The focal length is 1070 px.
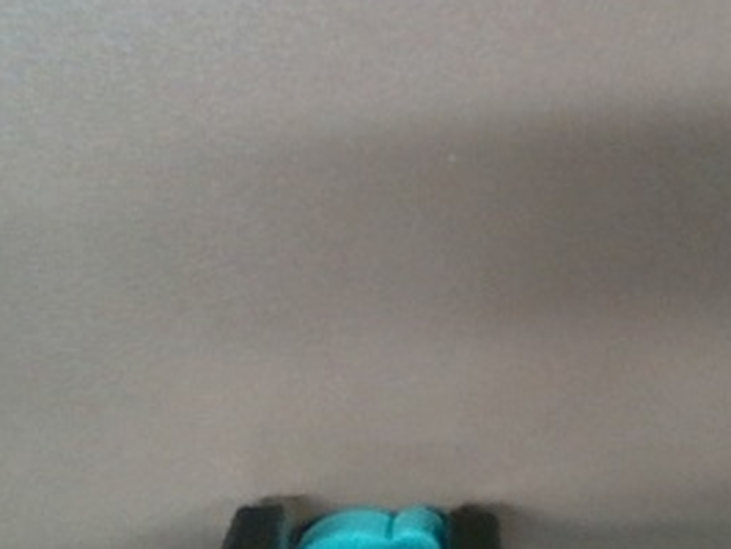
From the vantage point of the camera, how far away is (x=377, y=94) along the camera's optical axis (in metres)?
0.15

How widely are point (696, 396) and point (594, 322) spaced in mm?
19

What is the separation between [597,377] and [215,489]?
0.198 ft

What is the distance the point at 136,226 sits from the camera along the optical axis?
15.8 cm

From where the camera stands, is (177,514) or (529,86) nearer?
(529,86)

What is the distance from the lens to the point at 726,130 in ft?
0.47

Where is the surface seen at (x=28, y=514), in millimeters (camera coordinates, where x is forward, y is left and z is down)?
(172, 52, 37)

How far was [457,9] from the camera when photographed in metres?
0.14

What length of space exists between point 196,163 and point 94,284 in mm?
24

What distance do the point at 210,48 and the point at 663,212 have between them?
0.07m

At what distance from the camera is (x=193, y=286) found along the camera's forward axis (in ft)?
0.52

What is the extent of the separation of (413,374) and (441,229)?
2.2 cm

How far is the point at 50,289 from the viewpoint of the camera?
0.532 feet

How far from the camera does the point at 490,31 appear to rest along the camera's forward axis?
0.14m

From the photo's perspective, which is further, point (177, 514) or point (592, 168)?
point (177, 514)

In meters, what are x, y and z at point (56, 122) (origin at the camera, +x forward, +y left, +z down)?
(0.156, 0.045, -0.022)

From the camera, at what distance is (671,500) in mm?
158

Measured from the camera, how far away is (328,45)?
14.8 cm

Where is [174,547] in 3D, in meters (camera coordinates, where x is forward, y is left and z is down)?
(0.170, 0.029, 0.042)

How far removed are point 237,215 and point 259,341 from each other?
0.02 meters
